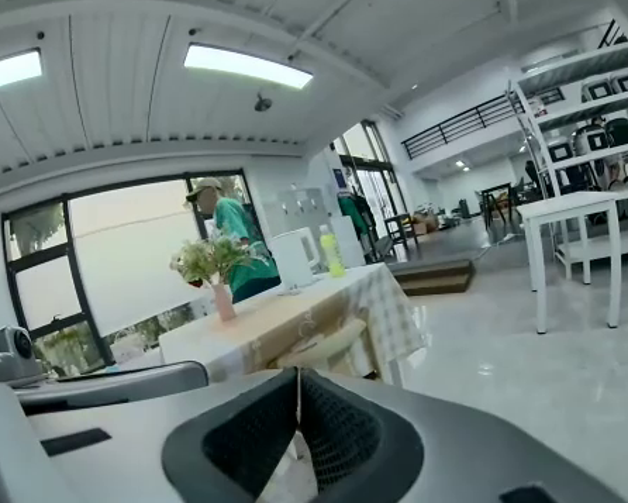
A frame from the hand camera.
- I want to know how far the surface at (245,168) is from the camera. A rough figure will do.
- The surface at (245,168) sits about 3.2 m away.
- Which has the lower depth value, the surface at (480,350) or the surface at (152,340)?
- The closer one is the surface at (480,350).
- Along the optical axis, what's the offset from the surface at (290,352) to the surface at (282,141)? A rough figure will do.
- 3.0 m more distance.
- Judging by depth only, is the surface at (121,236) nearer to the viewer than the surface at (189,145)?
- yes
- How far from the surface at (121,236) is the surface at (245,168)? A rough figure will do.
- roughly 2.0 m
